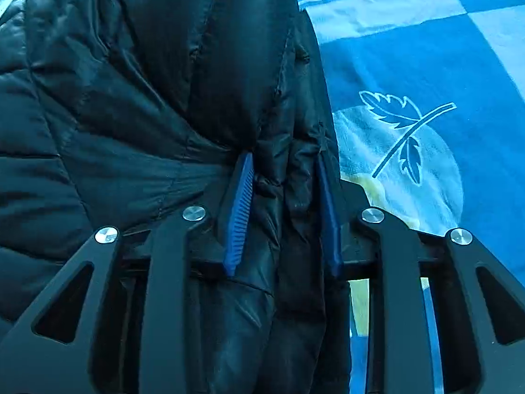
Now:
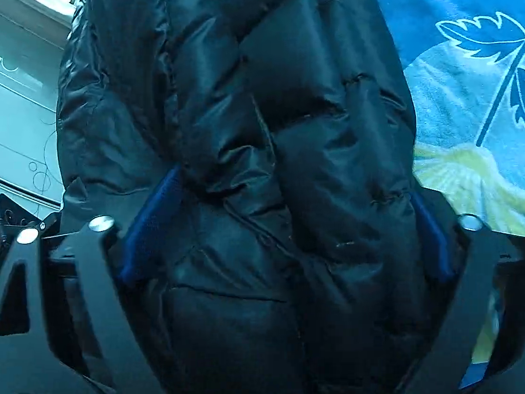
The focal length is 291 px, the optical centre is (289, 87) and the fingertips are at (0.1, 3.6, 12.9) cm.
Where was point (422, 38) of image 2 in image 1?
[347, 98]
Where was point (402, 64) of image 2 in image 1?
[331, 111]
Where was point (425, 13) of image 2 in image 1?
[353, 80]
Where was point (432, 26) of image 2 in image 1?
[356, 92]
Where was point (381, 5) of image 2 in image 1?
[322, 62]
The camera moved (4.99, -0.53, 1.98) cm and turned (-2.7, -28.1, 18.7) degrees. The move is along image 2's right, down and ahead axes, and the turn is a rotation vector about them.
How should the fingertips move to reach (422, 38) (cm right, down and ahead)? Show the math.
Match in image 1: (347, 98)
Lens distortion: too large to triangulate
Estimated depth ≈ 11.2 cm
Right of the camera ≈ 5.6 cm
Down from the camera ≈ -2.1 cm
From the fingertips = (right, down, depth) - fingertips = (5.6, -2.1, 11.2) - (0.1, 3.6, 12.9) = (5.5, -5.7, -1.7) cm
Between the fingers? no
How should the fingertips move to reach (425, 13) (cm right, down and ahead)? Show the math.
Match in image 1: (353, 80)
Lens distortion: too large to triangulate
Estimated depth ≈ 11.5 cm
Right of the camera ≈ 6.0 cm
Down from the camera ≈ -3.3 cm
From the fingertips = (right, down, depth) - fingertips = (6.0, -3.3, 11.5) - (0.1, 3.6, 12.9) = (5.9, -6.9, -1.4) cm
Between the fingers? no
